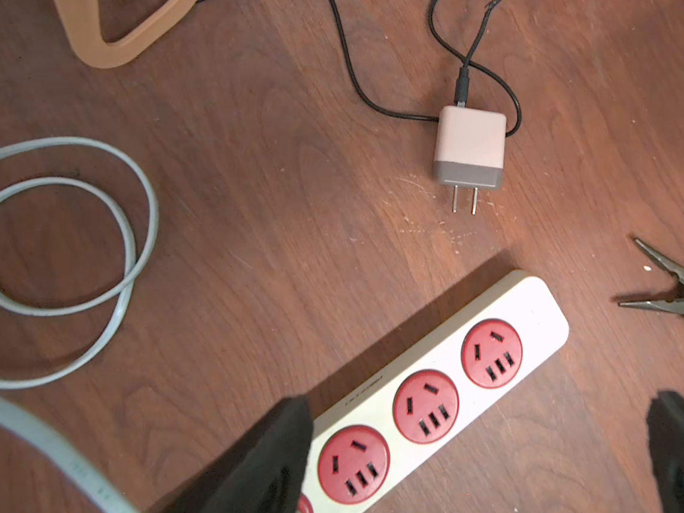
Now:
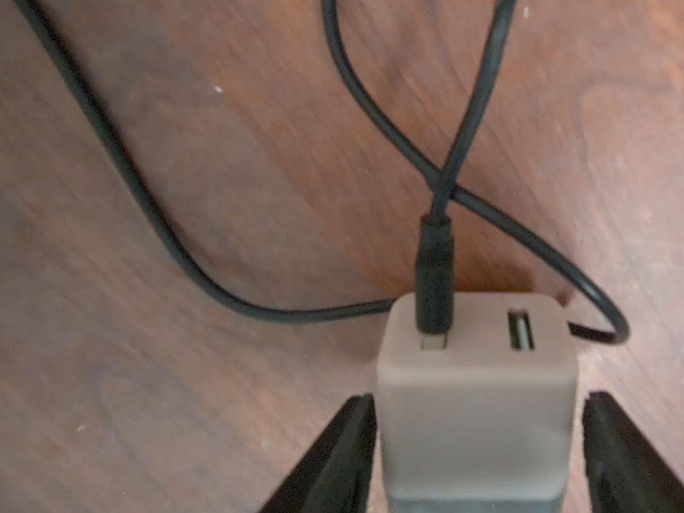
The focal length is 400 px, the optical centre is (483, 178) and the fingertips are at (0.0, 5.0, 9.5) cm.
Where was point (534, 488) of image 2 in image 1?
[491, 162]
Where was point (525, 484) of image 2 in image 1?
[488, 159]
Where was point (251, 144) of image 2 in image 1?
[393, 56]
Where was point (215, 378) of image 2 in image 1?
[354, 150]
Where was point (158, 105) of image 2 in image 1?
[363, 39]
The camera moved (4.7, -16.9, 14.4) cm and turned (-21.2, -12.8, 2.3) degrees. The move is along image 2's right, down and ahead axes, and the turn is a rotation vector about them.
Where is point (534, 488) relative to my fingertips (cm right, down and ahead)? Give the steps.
Match in image 1: (491, 162)
Lens distortion: small
Corrected for the turn = (491, 162) rotated by (21.2, 12.8, -2.3) degrees = (584, -2)
Shift in y = -2 - 488 = -490 px
Pixels from centre = -2 - 178 = -180 px
Depth = (focal length · move down - pixels from centre · move ahead) / shift = (400 · (-16.9) - (-180) · 14.4) / (-490) = (-6760 - (-2592)) / (-490) = -4168 / (-490) = 8.5 cm
Right of the camera ≈ 1.1 cm
Down from the camera ≈ 6.2 cm
From the fingertips = (right, down, depth) - fingertips = (1.1, 6.2, 8.5) - (0.0, 5.0, 9.5) = (1.1, 1.2, -1.0) cm
Between the fingers? yes
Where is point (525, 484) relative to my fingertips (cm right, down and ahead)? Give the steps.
Match in image 1: (488, 159)
Lens distortion: small
Corrected for the turn = (488, 159) rotated by (21.2, 12.8, -2.3) degrees = (581, -5)
Shift in y = -5 - 484 = -489 px
Pixels from centre = -5 - 178 = -183 px
Depth = (focal length · move down - pixels from centre · move ahead) / shift = (400 · (-16.9) - (-183) · 14.4) / (-489) = (-6760 - (-2635.2)) / (-489) = -4124.8 / (-489) = 8.4 cm
Right of the camera ≈ 0.9 cm
Down from the camera ≈ 6.0 cm
From the fingertips = (right, down, depth) - fingertips = (0.9, 6.0, 8.4) - (0.0, 5.0, 9.5) = (0.9, 1.0, -1.1) cm
Between the fingers? yes
